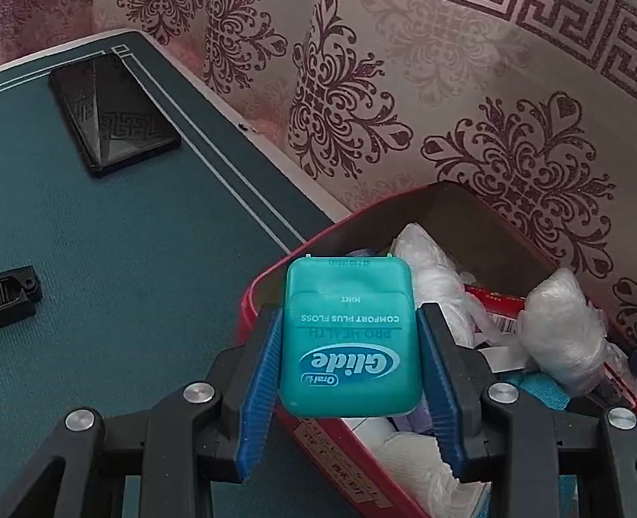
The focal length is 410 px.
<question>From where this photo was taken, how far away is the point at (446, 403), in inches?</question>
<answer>3.2 in.</answer>
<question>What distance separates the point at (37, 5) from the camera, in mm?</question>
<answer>331 mm.</answer>
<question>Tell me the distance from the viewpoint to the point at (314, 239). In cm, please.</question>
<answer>19.8 cm.</answer>
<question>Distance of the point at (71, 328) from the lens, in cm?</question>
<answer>19.7 cm.</answer>
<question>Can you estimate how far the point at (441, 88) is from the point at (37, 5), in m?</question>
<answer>0.472 m.</answer>
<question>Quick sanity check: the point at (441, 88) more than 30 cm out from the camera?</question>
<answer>No.</answer>
